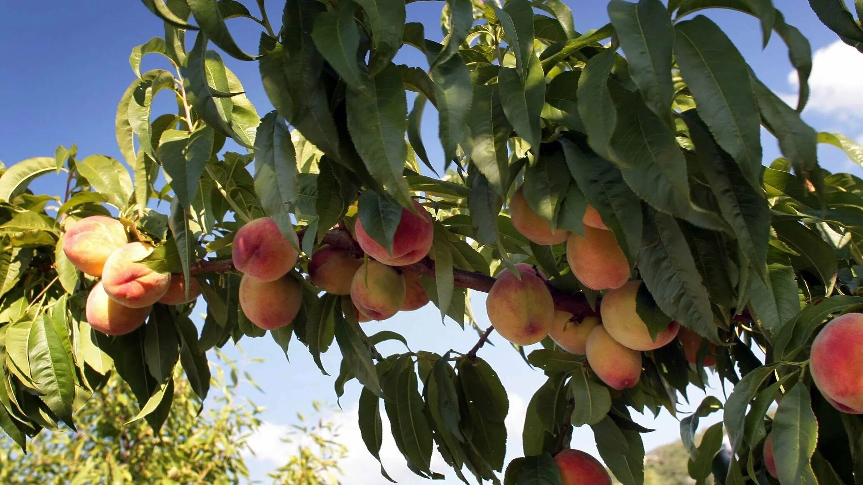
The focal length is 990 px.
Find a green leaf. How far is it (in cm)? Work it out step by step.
Location: (721, 91)
Edge pixels: (691, 21), (760, 185)
Size in pixels = √((760 - 691)² + (185 - 21)²) = 178 px
Actual size ≈ 12.7 cm
Distance = focal length × actual size / size in pixels = 990 × 12.7 / 178 = 70.6 cm
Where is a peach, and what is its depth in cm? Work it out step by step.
Location: (402, 239)
Edge pixels: (365, 251), (433, 227)
Size in pixels = √((433 - 365)² + (251 - 227)²) = 72 px
Actual size ≈ 6.6 cm
Distance = focal length × actual size / size in pixels = 990 × 6.6 / 72 = 90.8 cm
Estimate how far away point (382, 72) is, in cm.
75.0
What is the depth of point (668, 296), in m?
0.810
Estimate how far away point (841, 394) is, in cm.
81.2
